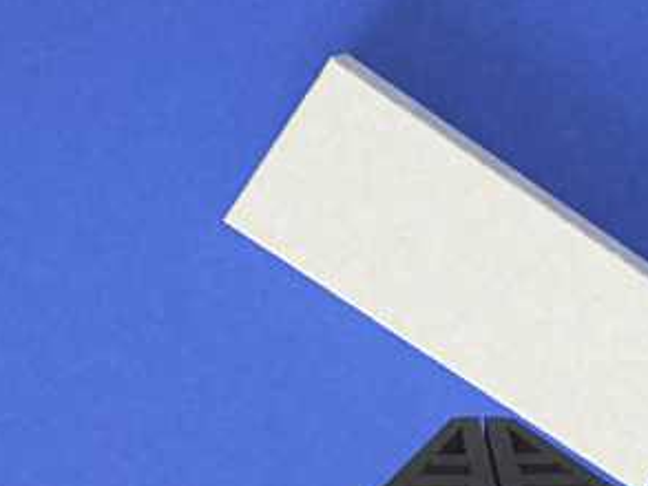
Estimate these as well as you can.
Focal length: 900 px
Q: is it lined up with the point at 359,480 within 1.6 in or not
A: no
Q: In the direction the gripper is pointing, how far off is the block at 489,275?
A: 4.8 cm
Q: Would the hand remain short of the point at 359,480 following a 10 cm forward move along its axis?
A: no
